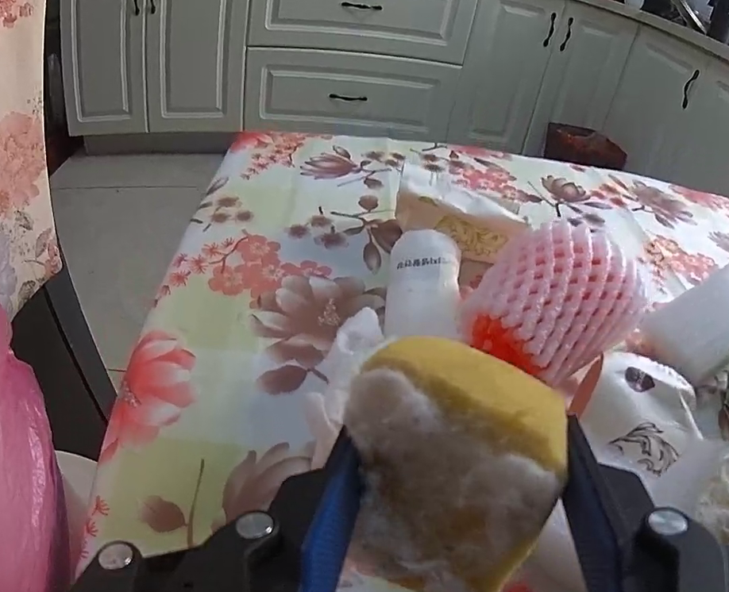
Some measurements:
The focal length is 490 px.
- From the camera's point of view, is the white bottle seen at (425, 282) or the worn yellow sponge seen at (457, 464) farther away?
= white bottle
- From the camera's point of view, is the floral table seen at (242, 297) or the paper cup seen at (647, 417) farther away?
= floral table
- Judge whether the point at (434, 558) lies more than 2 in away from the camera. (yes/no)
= yes
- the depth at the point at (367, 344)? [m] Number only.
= 0.220
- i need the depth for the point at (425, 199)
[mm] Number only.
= 305
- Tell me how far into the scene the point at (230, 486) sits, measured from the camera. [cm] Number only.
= 19.7
